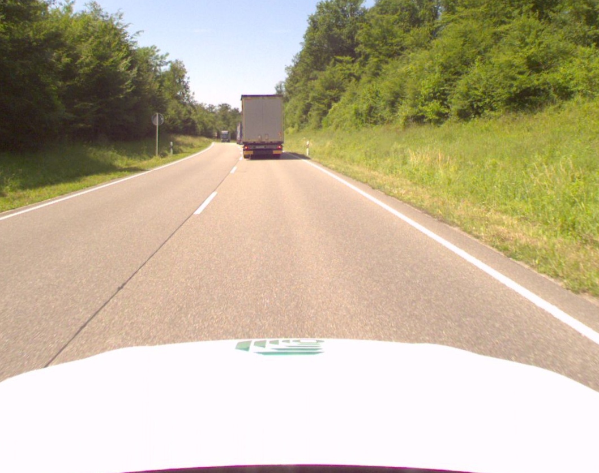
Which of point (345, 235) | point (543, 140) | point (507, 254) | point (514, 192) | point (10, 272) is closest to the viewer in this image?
point (10, 272)

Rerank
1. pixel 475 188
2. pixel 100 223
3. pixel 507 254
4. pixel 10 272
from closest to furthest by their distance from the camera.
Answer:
pixel 10 272 < pixel 507 254 < pixel 100 223 < pixel 475 188

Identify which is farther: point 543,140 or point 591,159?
point 543,140

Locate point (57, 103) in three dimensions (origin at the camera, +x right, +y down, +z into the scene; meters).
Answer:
(-13.06, -6.98, 28.20)

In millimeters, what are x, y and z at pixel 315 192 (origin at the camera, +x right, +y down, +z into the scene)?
(383, -1164, 14333)

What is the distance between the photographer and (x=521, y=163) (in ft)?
51.6

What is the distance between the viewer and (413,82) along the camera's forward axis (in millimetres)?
34536

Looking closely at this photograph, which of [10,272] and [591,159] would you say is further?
[591,159]

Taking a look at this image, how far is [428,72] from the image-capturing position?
33565 mm

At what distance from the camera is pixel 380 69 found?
185ft

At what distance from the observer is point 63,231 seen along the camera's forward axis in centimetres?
893

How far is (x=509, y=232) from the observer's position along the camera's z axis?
872 cm

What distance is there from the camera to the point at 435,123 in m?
31.1

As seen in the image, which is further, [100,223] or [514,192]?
[514,192]

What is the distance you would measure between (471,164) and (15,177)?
1557cm

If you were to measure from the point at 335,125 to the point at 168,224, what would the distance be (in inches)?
2254

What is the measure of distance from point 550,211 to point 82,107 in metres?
30.4

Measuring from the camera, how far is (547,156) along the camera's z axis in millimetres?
15877

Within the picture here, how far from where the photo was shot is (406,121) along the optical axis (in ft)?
118

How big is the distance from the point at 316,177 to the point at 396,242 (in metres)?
11.9

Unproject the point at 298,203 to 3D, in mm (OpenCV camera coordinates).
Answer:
(-59, -742, 12062)

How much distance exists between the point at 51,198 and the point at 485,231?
10849 millimetres

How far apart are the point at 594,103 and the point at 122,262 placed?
58.5 feet
